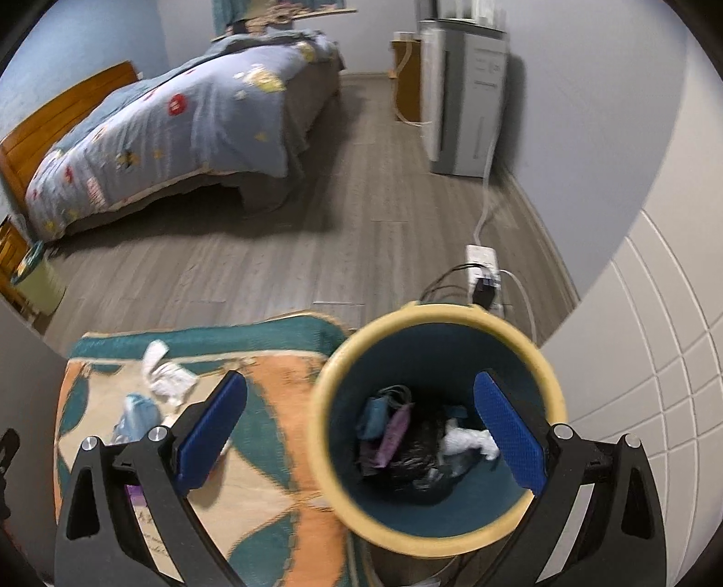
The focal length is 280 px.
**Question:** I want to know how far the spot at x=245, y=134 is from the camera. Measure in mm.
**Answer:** 630

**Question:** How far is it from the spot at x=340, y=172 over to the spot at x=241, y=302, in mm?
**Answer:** 644

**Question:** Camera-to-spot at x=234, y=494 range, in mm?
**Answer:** 214

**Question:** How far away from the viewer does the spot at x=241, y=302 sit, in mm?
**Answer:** 671

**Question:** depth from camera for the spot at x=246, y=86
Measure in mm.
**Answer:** 555

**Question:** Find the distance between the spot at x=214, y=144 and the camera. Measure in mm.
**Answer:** 635

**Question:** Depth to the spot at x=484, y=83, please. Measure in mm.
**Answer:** 676

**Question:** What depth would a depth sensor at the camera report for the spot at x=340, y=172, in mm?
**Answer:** 1025

